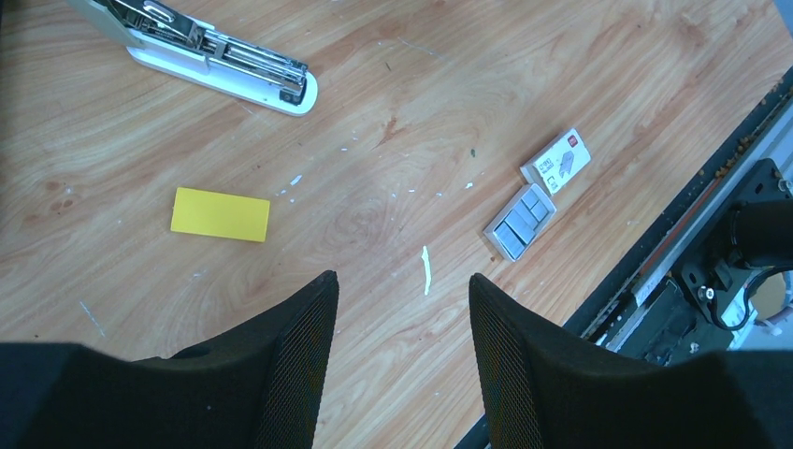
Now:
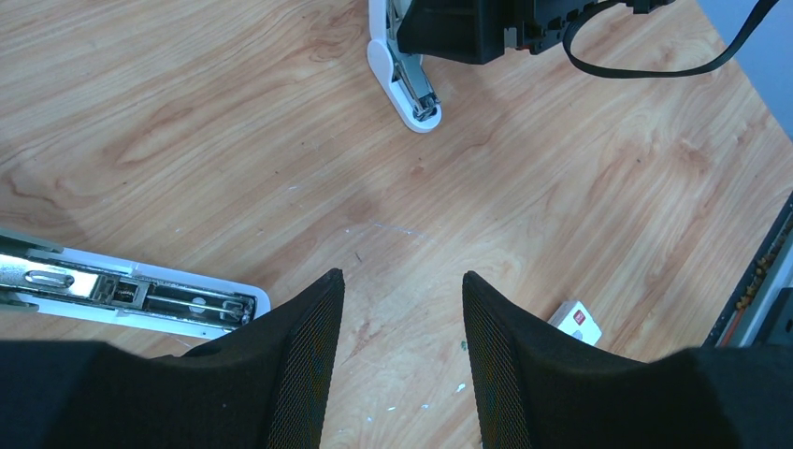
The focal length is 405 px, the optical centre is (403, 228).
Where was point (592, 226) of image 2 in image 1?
[590, 76]
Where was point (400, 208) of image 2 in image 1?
[424, 31]
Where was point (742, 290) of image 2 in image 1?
[723, 160]
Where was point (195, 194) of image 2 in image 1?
out of view
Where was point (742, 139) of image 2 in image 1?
[740, 22]
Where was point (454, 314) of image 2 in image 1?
[467, 127]
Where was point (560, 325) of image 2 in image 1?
[553, 146]
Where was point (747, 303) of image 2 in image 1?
[725, 173]
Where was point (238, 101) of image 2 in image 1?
out of view
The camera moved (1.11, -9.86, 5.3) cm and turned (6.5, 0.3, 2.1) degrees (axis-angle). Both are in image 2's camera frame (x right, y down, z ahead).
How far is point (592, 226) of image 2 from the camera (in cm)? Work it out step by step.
Same point in image 1: (590, 76)
Lens distortion: small
Without the rotation = (590, 76) rotated by (-6.5, -0.3, -2.1) degrees = (576, 120)
Shift in y = 120 - 226 = -106 px
Pixels from centre = 120 - 228 = -108 px
Depth = (focal length × move down - pixels from centre × move ahead) / shift = (405 × (-9.86) - (-108) × 5.3) / (-106) = (-3993.3 - (-572.4)) / (-106) = -3420.9 / (-106) = 32.3 cm
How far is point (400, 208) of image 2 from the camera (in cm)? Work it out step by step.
Same point in image 1: (424, 31)
Lens distortion: small
Without the rotation = (424, 31) rotated by (-6.5, -0.3, -2.1) degrees = (415, 85)
Shift in y = 85 - 208 = -123 px
Pixels from centre = 85 - 228 = -143 px
Depth = (focal length × move down - pixels from centre × move ahead) / shift = (405 × (-9.86) - (-143) × 5.3) / (-123) = (-3993.3 - (-757.9)) / (-123) = -3235.4 / (-123) = 26.3 cm
